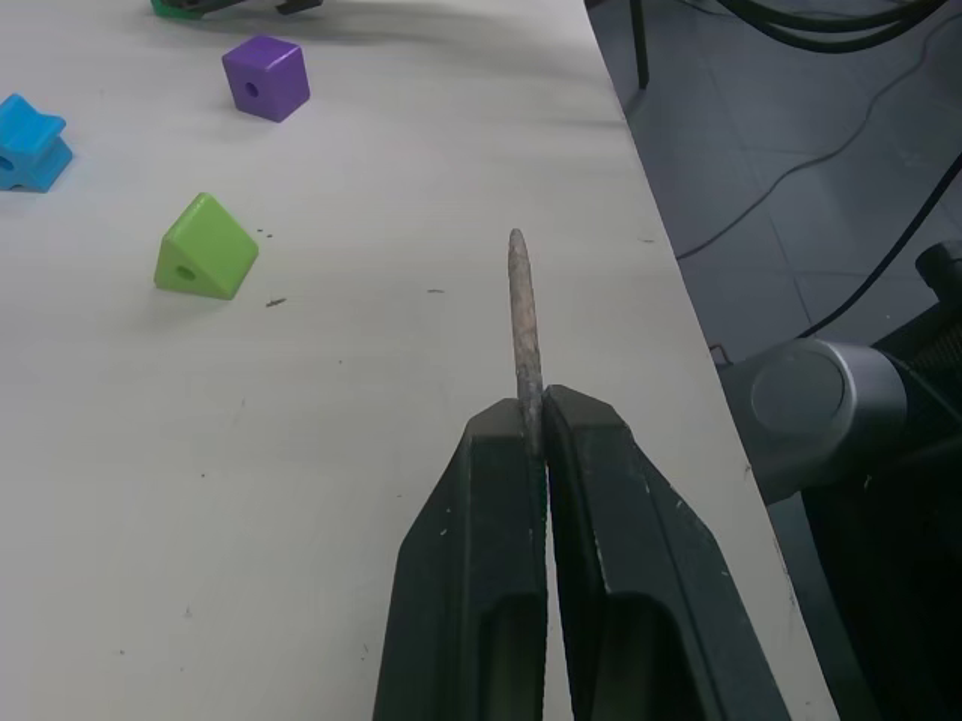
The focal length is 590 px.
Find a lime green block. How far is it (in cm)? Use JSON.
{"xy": [208, 254], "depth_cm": 22.2}
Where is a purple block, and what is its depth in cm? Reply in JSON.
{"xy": [265, 68], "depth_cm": 28.6}
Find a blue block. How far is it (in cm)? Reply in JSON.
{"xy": [35, 156], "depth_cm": 25.4}
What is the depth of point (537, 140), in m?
0.302
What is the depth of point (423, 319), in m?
0.227
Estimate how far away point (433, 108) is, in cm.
31.8
